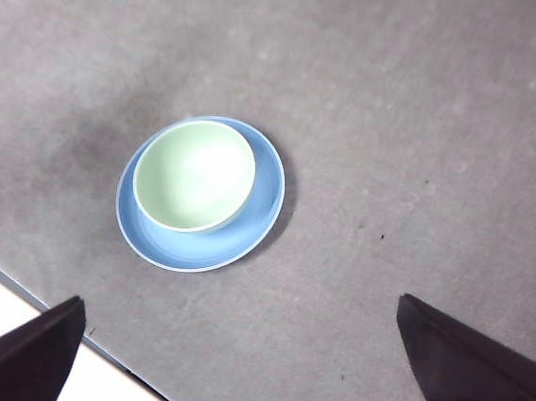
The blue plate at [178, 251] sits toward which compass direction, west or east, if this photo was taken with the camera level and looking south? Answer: East
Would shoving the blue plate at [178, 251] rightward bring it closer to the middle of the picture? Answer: Yes
